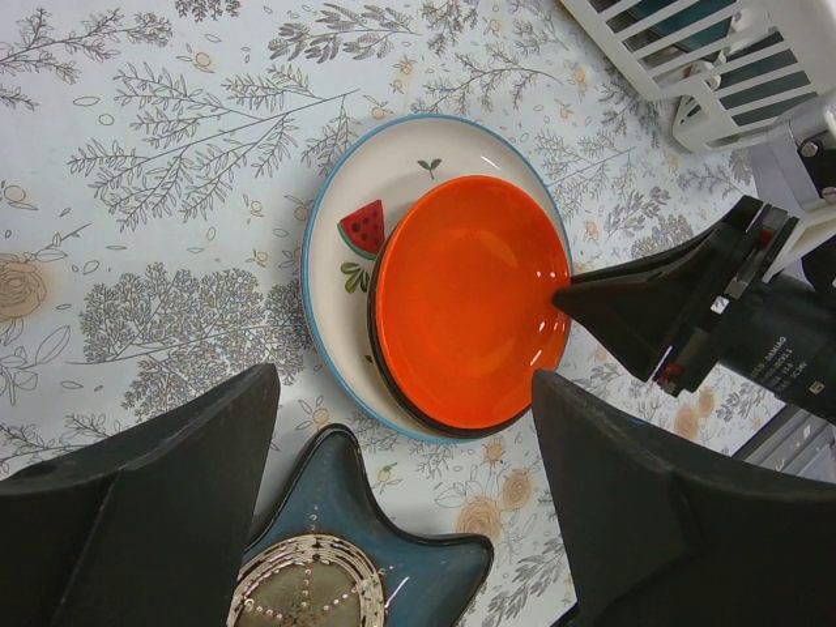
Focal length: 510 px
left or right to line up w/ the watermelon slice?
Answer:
left
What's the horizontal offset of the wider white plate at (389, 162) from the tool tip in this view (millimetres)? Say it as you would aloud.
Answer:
left eleven millimetres
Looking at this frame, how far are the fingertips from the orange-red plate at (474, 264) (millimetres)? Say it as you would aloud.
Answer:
one hundred eighty-three millimetres
